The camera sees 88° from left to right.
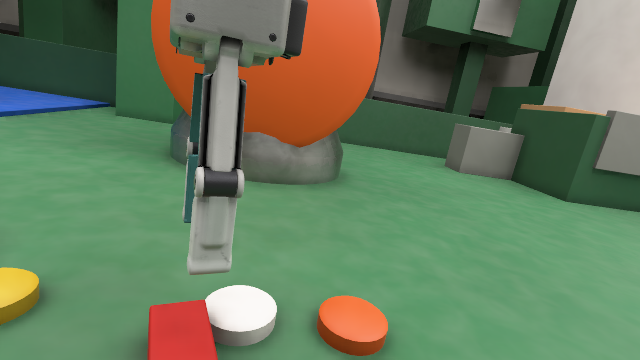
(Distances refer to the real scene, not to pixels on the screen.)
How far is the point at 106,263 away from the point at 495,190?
1057mm

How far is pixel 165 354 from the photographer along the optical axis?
197 mm

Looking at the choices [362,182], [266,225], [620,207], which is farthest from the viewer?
[620,207]

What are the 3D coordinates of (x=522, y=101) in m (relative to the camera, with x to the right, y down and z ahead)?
(1.545, -0.599, 2.535)

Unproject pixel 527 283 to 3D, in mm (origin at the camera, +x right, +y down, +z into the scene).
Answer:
(274, 136, 438)

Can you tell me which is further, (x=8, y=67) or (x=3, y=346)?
(x=8, y=67)

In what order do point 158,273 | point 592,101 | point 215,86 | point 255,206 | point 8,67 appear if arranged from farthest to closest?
point 592,101, point 8,67, point 255,206, point 158,273, point 215,86

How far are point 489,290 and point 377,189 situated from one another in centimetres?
41.9

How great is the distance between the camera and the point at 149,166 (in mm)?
664

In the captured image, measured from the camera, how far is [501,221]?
0.711 m

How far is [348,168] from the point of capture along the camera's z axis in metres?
0.993

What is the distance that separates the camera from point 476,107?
321.2 centimetres

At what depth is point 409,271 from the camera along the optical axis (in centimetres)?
41.4

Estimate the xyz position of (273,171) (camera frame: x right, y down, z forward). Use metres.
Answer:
(-0.096, -0.018, 0.687)

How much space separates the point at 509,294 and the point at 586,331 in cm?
7.6

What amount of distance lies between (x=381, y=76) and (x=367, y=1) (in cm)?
251.4

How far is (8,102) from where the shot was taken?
1016 mm

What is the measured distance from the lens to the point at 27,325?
9.25 inches

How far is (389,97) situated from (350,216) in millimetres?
2656

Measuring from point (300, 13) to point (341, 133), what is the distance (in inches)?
53.69

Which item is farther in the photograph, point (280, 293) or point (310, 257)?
point (310, 257)

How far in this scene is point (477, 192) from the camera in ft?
3.188

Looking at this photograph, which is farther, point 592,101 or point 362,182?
point 592,101
